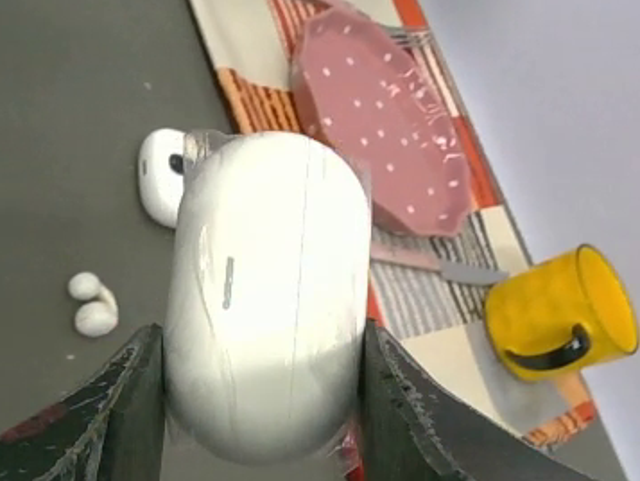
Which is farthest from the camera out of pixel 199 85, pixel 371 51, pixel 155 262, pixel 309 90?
pixel 371 51

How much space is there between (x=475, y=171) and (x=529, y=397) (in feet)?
0.679

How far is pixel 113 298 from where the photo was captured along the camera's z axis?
31.0 centimetres

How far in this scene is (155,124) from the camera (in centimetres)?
38.0

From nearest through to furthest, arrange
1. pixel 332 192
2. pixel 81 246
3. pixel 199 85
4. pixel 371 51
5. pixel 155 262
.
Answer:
pixel 332 192 → pixel 81 246 → pixel 155 262 → pixel 199 85 → pixel 371 51

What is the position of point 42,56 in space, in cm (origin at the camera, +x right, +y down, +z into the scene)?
(-13.8, -9.1, 34.1)

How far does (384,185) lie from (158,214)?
0.713ft

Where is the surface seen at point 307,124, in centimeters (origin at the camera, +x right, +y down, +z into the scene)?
(-0.9, -7.8, 47.5)

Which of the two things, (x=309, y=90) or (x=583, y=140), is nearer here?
(x=309, y=90)

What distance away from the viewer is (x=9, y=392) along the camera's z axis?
262 millimetres

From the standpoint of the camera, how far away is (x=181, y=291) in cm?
13.4

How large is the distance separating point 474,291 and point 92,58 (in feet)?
1.126

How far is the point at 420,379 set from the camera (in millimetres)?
113

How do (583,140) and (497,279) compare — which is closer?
(497,279)

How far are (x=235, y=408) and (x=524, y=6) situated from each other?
2.235ft

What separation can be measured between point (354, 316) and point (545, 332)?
41.8 cm

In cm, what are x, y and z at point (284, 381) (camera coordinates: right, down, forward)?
(-0.7, 2.6, 12.7)

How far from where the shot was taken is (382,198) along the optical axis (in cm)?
50.7

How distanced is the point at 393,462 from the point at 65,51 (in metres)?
0.313

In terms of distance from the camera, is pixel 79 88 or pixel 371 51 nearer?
pixel 79 88

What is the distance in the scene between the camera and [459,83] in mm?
760

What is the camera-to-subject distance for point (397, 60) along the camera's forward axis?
0.605 metres

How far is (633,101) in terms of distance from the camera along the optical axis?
658mm
